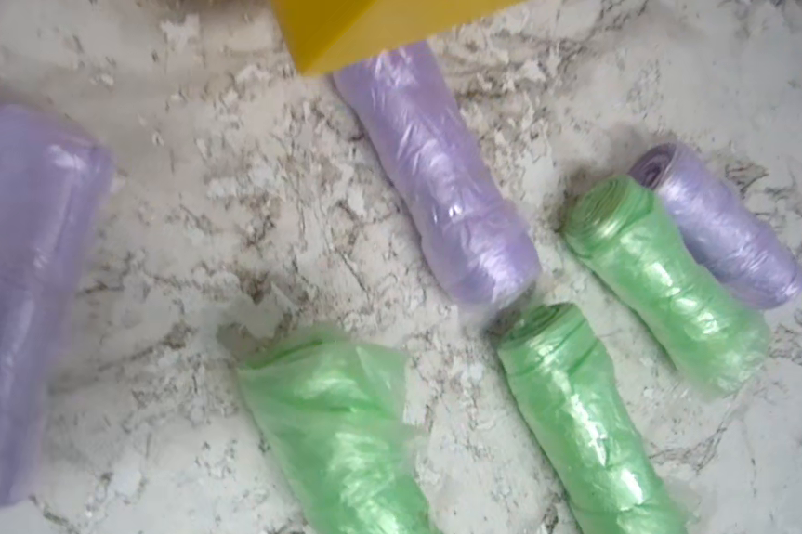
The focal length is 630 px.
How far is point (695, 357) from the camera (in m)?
0.29
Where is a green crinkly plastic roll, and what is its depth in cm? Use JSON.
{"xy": [551, 350], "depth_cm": 25.2}
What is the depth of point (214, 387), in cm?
21.8
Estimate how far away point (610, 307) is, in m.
0.30
